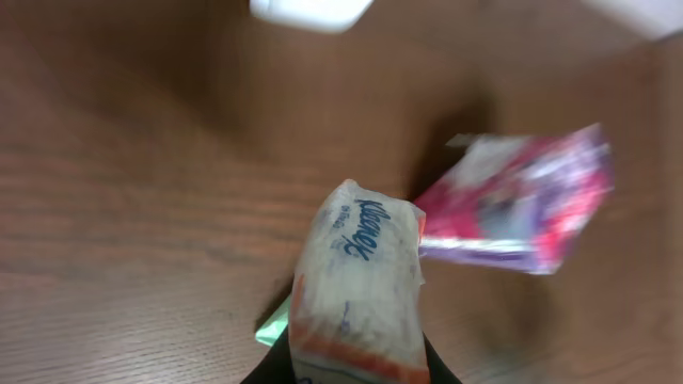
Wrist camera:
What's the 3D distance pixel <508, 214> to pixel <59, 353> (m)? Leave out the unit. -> 0.293
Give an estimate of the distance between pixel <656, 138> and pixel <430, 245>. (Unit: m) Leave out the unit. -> 0.738
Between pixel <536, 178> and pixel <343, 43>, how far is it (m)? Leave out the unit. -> 0.196
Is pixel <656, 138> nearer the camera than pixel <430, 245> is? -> no
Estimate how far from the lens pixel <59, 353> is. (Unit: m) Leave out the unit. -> 0.193
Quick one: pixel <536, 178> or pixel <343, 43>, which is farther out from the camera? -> pixel <343, 43>
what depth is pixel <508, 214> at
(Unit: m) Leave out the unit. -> 0.247
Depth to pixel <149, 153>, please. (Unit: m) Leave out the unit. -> 0.223
